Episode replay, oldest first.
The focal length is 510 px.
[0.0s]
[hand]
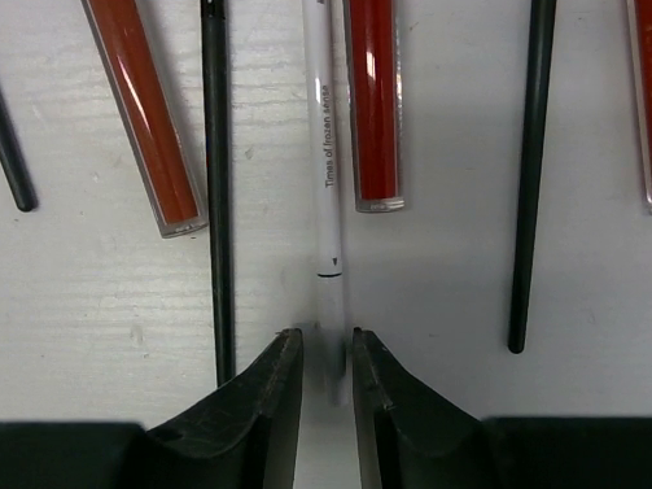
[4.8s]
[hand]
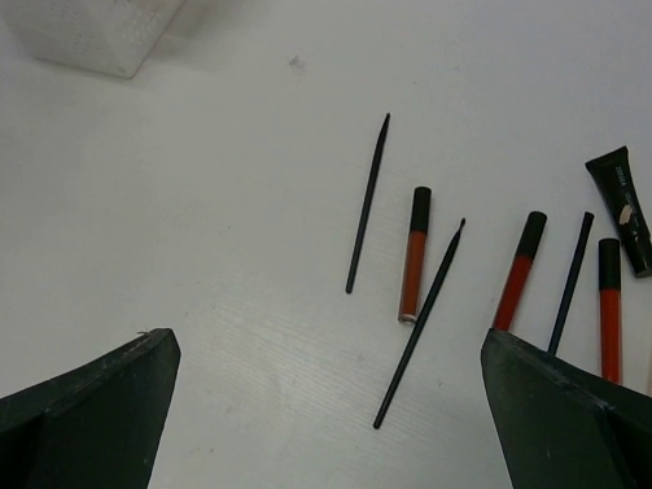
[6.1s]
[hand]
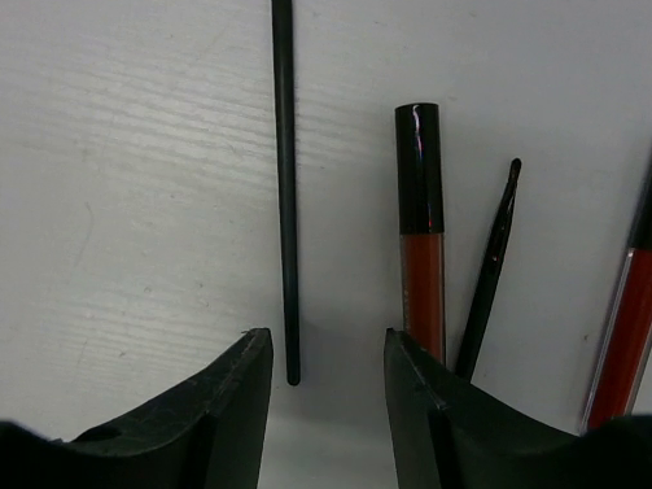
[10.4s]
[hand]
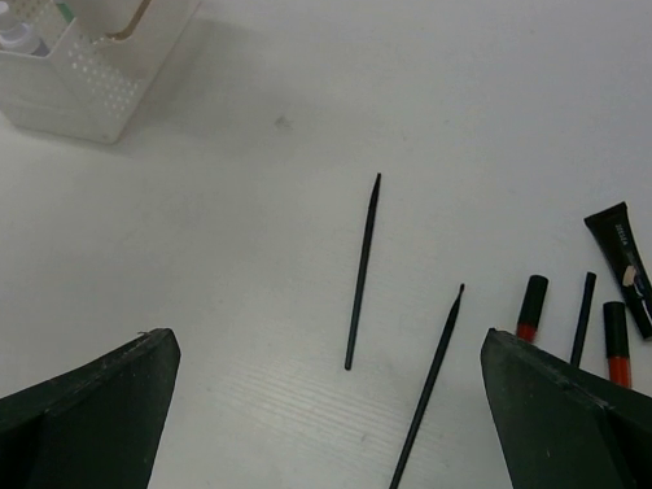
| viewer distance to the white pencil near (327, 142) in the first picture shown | 13.6 centimetres |
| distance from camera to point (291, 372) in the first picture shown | 10.8 centimetres |
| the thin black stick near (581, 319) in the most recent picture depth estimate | 33.7 centimetres |
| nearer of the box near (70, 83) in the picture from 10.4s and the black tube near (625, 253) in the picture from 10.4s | the black tube |
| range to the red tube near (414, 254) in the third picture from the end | 35.4 centimetres |
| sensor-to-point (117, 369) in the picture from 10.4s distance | 10.9 centimetres |
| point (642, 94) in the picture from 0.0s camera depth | 12.9 centimetres |
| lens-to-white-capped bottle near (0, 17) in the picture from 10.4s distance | 39.5 centimetres |
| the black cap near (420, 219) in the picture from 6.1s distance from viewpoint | 15.4 centimetres |
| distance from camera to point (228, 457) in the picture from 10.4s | 32.3 centimetres |
